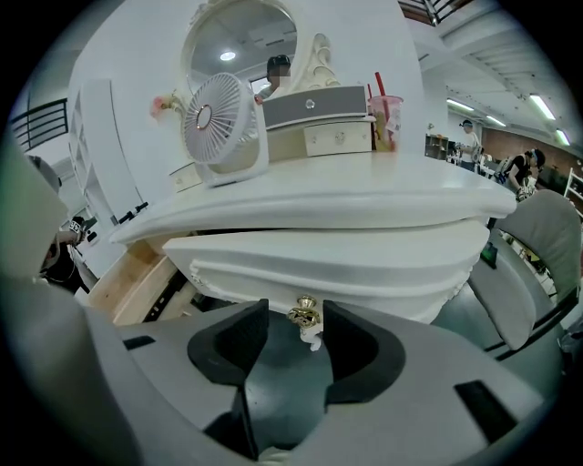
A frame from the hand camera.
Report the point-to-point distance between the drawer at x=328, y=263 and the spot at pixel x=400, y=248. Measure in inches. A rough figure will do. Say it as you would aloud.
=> Two inches
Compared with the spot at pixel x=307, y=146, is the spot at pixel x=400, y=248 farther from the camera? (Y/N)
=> N
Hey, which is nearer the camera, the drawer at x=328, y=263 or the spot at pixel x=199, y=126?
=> The drawer at x=328, y=263
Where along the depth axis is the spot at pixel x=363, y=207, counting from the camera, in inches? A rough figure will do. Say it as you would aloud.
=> Three inches
